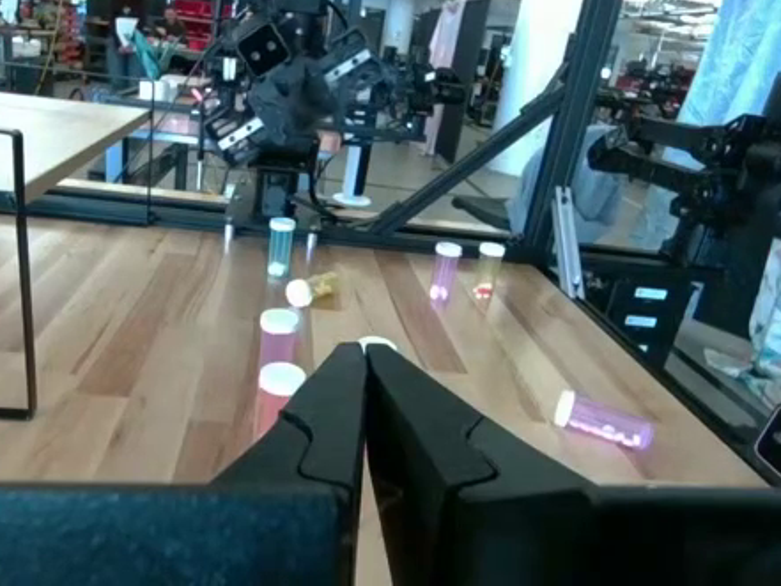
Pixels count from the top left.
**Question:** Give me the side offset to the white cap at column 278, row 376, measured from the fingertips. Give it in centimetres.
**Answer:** I'd say 4 centimetres left.

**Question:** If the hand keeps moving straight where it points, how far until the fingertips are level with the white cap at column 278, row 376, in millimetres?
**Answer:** About 198 millimetres, forward only.

